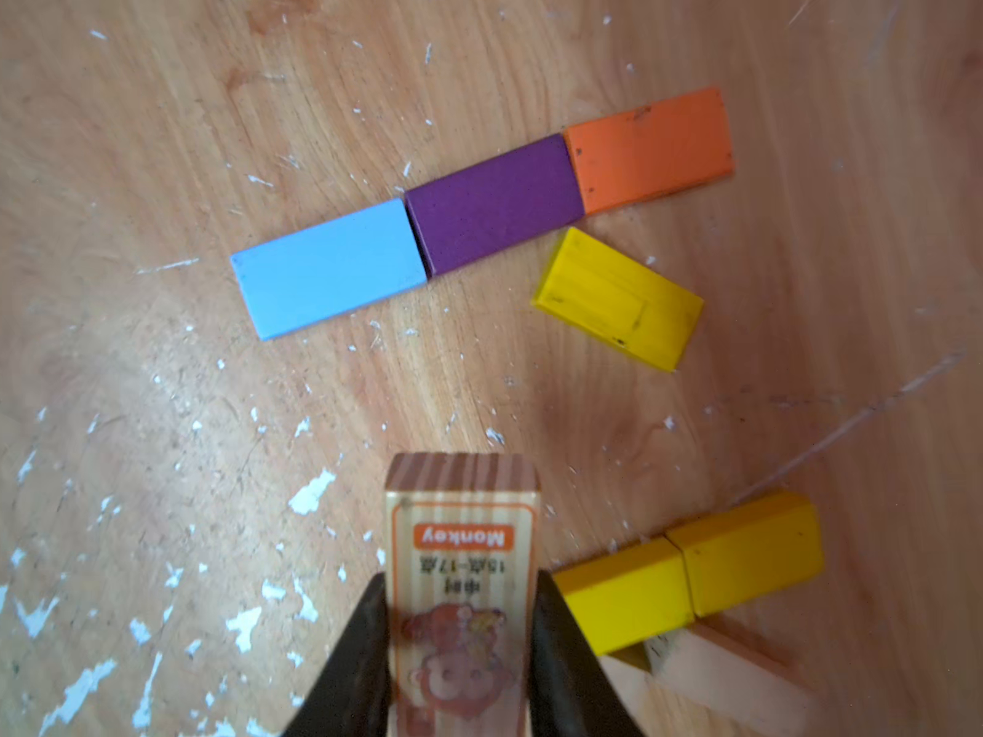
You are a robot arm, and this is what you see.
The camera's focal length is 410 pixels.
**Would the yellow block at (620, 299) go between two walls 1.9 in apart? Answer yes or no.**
yes

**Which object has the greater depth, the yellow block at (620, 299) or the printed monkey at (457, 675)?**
the yellow block

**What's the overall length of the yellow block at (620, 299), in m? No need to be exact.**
roughly 0.06 m

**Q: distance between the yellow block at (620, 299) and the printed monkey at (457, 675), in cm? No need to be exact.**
roughly 12 cm

